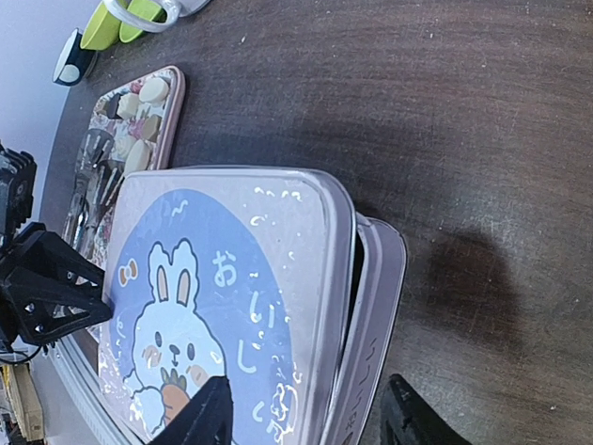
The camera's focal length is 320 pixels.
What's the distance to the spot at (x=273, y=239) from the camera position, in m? 0.122 meters
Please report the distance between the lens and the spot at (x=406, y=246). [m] 0.156 meters
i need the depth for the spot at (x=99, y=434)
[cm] 33.6 centimeters
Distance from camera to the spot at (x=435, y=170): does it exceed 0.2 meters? no
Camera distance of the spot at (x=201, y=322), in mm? 148 millimeters
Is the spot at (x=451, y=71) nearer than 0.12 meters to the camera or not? no
